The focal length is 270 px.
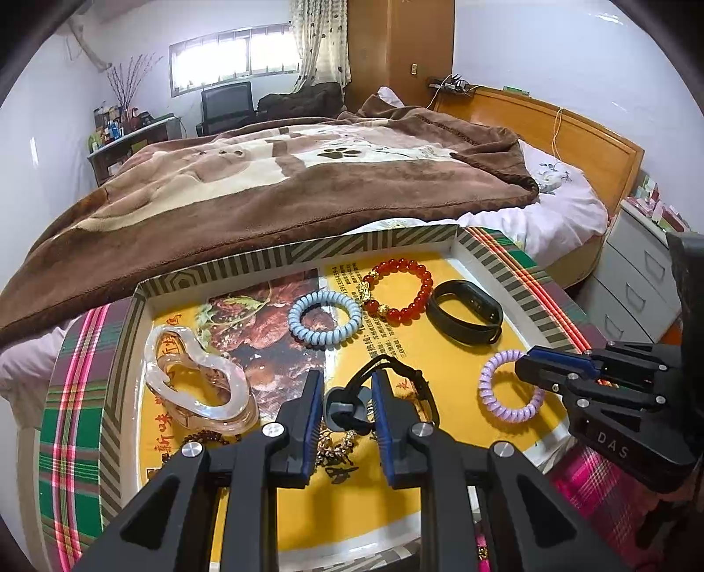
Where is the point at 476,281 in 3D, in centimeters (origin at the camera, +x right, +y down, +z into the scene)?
(12.7, -2.6, 24.8)

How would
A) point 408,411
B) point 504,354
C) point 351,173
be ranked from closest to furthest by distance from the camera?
point 408,411, point 504,354, point 351,173

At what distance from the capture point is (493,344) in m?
0.194

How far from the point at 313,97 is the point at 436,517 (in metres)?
2.312

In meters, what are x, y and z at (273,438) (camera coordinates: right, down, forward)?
(-0.023, 0.040, 0.075)

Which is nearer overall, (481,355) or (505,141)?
(481,355)

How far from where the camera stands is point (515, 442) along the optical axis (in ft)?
0.452

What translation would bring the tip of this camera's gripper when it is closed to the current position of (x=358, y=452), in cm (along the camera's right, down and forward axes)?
(0.6, 4.8, 0.9)

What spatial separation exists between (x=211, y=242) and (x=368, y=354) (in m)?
0.304

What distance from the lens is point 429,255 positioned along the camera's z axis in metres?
0.271

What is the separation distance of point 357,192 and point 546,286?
40.1cm

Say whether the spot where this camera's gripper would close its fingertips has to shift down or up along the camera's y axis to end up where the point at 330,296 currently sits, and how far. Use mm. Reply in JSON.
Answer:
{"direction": "up", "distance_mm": 44}

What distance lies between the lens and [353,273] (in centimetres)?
25.0

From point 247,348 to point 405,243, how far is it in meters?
0.176

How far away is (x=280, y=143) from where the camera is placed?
800 mm

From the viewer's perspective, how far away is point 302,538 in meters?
0.103

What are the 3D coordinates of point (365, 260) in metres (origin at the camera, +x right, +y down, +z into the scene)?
(0.016, -0.046, 0.257)

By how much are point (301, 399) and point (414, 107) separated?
173.7cm

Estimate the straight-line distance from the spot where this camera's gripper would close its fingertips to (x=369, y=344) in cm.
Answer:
6.4

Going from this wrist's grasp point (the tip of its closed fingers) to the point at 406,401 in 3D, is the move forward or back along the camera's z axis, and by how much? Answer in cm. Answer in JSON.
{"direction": "back", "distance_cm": 3.4}

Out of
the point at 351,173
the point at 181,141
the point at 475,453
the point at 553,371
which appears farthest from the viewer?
the point at 181,141

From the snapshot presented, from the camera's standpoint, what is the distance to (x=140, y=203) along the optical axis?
44.4cm

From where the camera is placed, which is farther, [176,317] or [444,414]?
[176,317]

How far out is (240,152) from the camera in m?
0.677

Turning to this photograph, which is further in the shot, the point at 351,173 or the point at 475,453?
the point at 351,173

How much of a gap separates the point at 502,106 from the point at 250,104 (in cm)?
186.9

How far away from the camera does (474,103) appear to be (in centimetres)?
121.5
